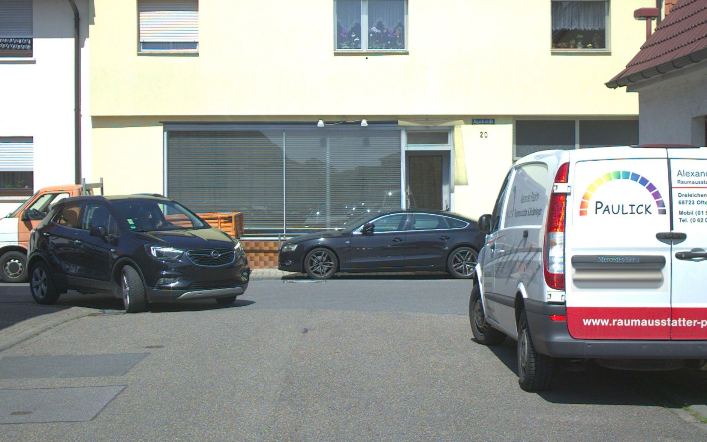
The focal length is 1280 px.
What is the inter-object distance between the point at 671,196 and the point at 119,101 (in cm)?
2017

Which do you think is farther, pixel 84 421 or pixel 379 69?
pixel 379 69

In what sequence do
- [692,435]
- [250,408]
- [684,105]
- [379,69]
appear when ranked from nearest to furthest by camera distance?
[692,435], [250,408], [684,105], [379,69]

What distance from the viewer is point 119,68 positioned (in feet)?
90.9

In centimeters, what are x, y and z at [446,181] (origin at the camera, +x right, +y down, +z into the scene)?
(231, -97, 3201)

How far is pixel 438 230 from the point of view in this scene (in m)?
25.2

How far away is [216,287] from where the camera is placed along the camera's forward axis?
17820mm

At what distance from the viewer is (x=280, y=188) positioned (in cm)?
3201

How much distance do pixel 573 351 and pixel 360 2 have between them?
2018 centimetres

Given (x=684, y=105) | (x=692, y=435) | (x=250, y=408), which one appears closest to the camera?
(x=692, y=435)

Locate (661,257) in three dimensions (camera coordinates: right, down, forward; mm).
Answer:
(2162, 252, 9031)

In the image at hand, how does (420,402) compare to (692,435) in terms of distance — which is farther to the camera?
(420,402)

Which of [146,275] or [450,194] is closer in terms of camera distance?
[146,275]

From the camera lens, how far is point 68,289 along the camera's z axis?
19.6m

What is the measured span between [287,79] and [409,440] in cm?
2028

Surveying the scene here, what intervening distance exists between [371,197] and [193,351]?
19.4 m

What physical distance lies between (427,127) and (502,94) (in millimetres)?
1771

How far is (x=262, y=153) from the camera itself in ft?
105

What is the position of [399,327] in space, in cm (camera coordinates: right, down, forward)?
(54, 124, 1506)

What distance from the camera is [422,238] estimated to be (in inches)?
988

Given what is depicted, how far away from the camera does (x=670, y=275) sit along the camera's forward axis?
9.05m

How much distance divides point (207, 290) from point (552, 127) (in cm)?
1290

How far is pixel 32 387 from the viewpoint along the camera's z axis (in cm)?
1059
